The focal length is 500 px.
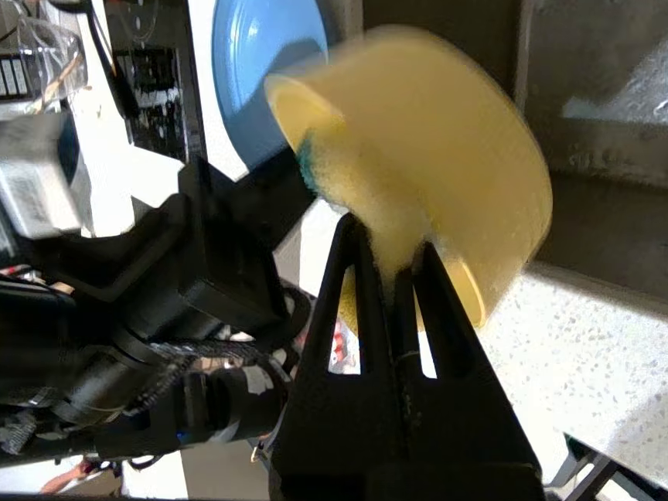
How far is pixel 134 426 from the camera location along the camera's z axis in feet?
1.54

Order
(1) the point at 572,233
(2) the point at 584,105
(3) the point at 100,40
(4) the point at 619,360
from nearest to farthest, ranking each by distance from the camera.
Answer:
1. (4) the point at 619,360
2. (1) the point at 572,233
3. (2) the point at 584,105
4. (3) the point at 100,40

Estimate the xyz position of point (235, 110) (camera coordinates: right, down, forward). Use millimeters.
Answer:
(-102, -145, 513)

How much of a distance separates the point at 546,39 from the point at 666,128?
13.7 centimetres

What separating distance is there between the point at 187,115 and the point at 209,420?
1.241 ft

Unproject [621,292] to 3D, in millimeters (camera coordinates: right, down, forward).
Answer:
(155, 23, 270)

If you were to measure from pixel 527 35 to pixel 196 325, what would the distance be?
1.397 ft

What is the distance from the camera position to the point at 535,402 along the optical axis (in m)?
0.33

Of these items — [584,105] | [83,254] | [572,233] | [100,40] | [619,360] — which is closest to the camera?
[83,254]

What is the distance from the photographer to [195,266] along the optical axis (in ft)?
0.67

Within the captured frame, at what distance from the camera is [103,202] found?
1.14 meters

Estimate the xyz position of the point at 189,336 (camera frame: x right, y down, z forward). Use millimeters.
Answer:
(-69, 41, 238)

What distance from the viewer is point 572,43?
0.45 m

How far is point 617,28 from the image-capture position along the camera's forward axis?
41.4cm

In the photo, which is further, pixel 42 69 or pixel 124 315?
pixel 42 69

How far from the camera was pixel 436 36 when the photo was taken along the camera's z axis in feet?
1.44

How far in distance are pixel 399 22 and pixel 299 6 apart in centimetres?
8.3

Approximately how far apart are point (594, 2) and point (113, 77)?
716 millimetres

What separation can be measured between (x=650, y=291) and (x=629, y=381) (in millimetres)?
51

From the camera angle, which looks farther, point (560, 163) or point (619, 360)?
point (560, 163)

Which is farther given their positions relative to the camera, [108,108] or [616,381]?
[108,108]

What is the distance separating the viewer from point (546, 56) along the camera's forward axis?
18.46 inches

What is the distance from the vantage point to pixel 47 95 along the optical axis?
3.217ft
